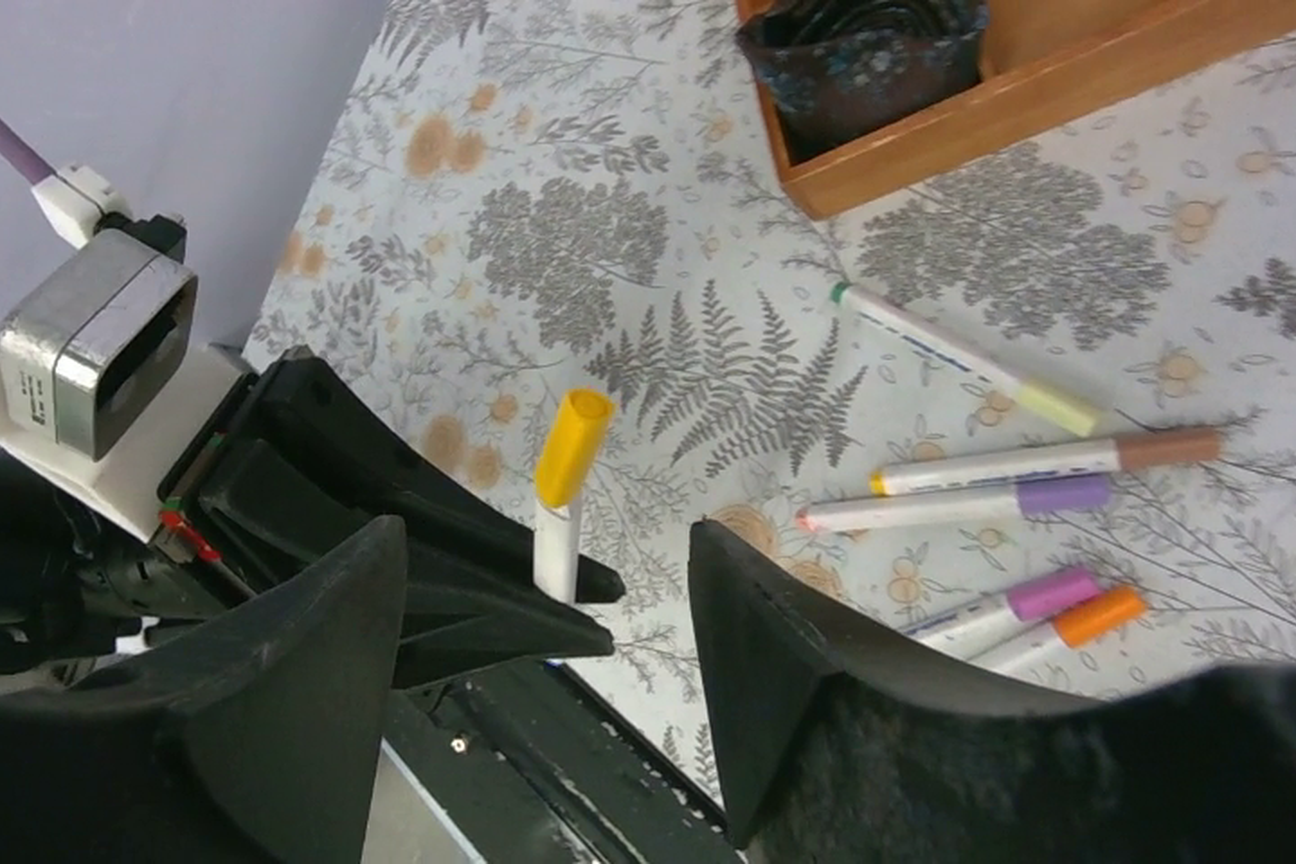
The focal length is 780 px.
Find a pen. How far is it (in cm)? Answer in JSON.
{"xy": [1061, 405], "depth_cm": 30.8}
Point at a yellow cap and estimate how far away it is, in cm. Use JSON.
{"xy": [578, 432], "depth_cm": 17.8}
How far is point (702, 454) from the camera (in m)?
0.41
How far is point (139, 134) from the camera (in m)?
0.58
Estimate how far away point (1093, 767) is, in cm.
4.2
